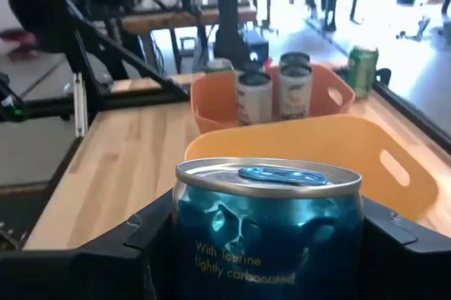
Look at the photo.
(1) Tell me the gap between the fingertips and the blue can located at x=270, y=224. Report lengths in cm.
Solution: 5.5 centimeters
